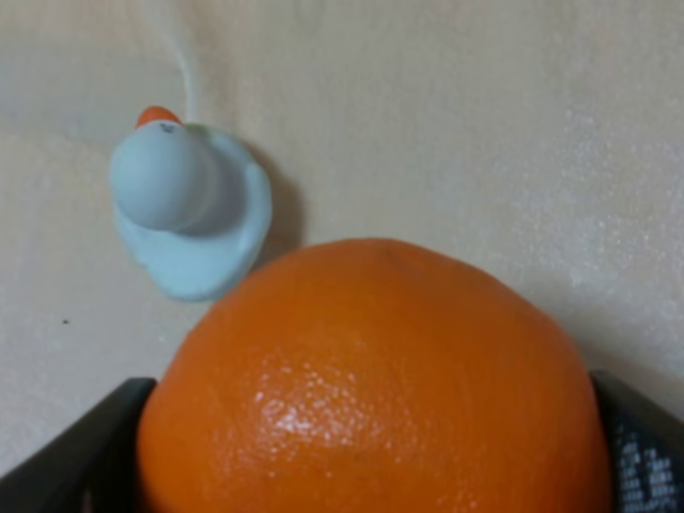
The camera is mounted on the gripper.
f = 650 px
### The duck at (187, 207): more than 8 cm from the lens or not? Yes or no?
yes

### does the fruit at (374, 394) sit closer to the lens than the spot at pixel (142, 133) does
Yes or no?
yes

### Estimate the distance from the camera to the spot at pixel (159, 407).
approximately 9.1 cm

